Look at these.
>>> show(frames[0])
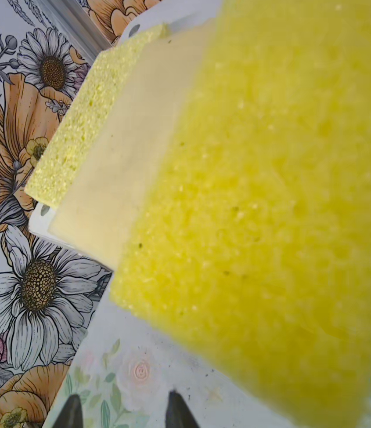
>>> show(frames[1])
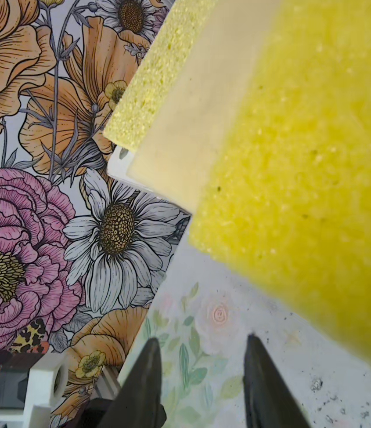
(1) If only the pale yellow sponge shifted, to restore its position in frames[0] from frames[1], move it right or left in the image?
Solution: Left
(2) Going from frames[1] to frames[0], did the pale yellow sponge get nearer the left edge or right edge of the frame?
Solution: Left edge
